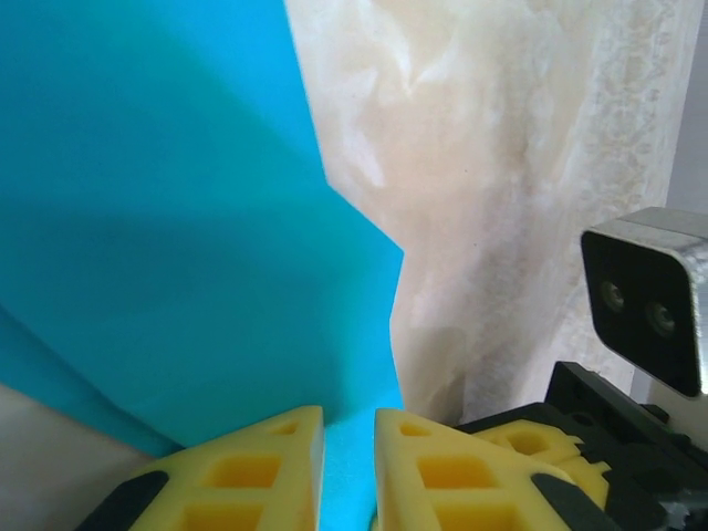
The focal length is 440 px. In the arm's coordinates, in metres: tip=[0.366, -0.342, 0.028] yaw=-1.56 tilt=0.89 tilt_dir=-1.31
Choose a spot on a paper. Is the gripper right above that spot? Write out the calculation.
Paper: pixel (166, 221)
Spot straight below the gripper: (322, 413)
Gap right in the image ~ -0.031 m
Gap up in the image ~ 0.046 m
Image right, in the arm's axes = (cos(yaw), sin(yaw)) = (cos(-1.56), sin(-1.56)) = (0.011, -1.000)
Image up, in the arm's axes = (-sin(yaw), cos(yaw)) = (1.000, 0.011)
Move = gap right * image right + gap up * image up = -0.031 * (0.011, -1.000) + 0.046 * (1.000, 0.011) = (0.046, 0.032) m
Goal = tip + move = (0.366, -0.342) + (0.046, 0.032) = (0.412, -0.310) m
Distance to move = sqrt(0.046**2 + 0.032**2) = 0.056 m
Lined up (within 0.02 m)? 0.056 >= 0.02, so no
